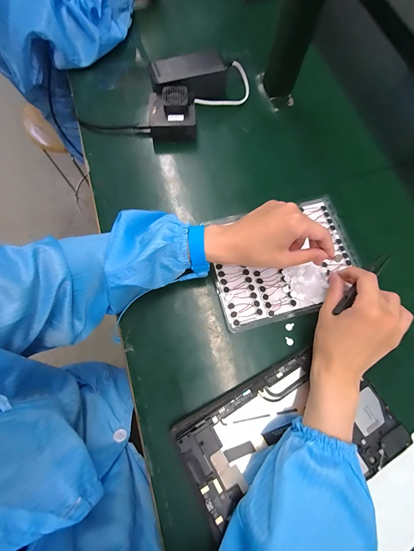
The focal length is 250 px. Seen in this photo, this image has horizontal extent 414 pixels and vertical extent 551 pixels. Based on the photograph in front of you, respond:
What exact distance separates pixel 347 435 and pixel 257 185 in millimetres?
346

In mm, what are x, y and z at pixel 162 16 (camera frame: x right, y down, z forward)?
(-96, -556, 530)

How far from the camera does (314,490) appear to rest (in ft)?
0.740

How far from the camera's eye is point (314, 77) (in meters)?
0.488

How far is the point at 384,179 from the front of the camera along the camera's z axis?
42.4 cm

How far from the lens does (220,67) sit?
0.427 metres

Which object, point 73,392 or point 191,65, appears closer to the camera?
point 73,392

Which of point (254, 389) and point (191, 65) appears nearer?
point (254, 389)

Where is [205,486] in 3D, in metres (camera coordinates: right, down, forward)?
(-0.001, 0.230, 0.270)

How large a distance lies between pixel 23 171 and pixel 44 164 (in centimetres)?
13.3

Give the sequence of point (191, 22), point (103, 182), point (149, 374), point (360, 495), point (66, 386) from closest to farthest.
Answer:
point (360, 495)
point (149, 374)
point (66, 386)
point (103, 182)
point (191, 22)

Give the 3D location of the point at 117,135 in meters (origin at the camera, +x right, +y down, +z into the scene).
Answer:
(-0.155, -0.243, 0.429)

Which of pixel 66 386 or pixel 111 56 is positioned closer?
pixel 66 386

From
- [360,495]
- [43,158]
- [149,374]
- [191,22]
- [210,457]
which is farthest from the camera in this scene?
[43,158]

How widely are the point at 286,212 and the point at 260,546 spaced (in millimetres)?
313

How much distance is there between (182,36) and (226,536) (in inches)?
32.80

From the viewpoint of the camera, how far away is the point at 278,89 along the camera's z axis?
17.83 inches

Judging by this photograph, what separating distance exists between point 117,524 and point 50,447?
0.131 metres

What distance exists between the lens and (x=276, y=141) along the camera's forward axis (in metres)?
0.433

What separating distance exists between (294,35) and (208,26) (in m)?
0.291

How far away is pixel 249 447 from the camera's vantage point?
0.284 meters

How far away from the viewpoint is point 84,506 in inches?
7.50

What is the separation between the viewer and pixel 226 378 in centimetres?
31.6
